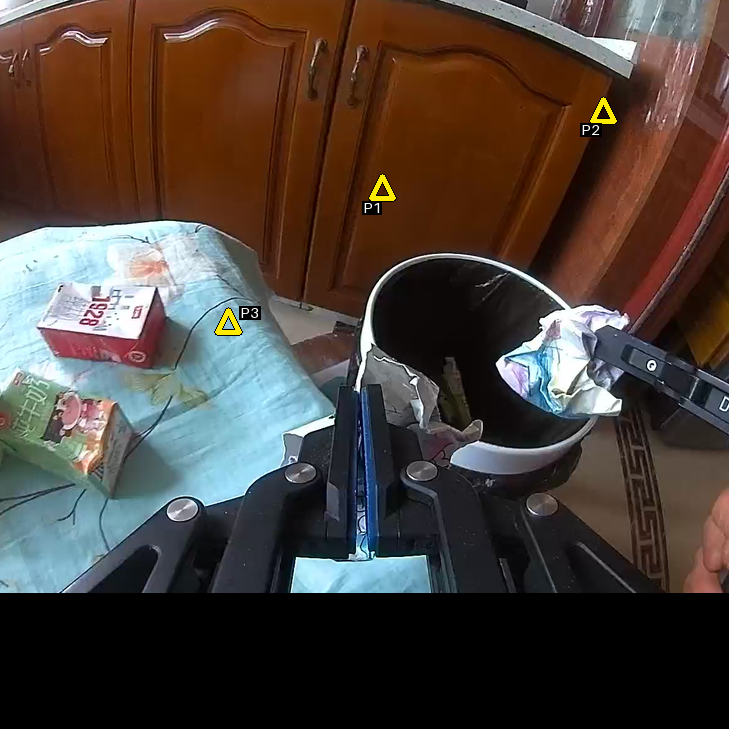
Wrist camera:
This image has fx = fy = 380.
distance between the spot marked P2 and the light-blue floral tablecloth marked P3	80.7 centimetres
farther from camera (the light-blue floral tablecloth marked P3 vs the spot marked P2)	the spot marked P2
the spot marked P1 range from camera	69.7 centimetres
